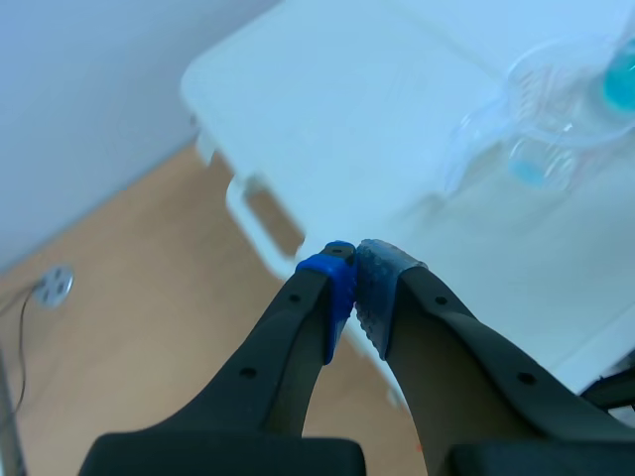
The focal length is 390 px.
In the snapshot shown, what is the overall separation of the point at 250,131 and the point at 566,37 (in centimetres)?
35.1

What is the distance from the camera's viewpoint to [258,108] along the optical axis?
1.474ft

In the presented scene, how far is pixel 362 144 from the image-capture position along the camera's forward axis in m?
0.40

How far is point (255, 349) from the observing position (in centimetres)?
7.5

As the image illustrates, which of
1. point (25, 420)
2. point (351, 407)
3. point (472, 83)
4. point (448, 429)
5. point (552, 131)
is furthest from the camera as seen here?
point (25, 420)

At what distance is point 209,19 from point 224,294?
0.45 m

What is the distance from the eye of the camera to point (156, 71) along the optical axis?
63.4cm

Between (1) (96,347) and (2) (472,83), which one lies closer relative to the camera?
(2) (472,83)

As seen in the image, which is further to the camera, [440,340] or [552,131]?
[552,131]

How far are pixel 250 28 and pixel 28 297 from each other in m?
0.59

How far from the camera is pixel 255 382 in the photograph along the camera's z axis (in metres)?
0.07

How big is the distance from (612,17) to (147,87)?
0.64 meters

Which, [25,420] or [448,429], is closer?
[448,429]

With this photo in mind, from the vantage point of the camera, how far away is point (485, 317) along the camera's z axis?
298 mm

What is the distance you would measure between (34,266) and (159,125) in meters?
0.35

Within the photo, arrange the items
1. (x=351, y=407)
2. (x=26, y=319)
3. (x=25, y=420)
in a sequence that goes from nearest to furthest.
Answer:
(x=351, y=407), (x=25, y=420), (x=26, y=319)

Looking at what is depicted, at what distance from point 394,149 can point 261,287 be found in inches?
12.05

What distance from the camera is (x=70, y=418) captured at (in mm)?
570

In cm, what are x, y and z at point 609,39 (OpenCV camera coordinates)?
(28.6, -20.5, 38.2)

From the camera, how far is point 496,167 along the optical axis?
1.161ft

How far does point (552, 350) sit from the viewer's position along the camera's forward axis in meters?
0.28

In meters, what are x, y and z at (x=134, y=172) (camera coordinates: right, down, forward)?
(-0.354, -0.140, 0.736)

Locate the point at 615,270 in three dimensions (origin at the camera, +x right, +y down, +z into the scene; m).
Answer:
(0.226, 0.019, 0.295)
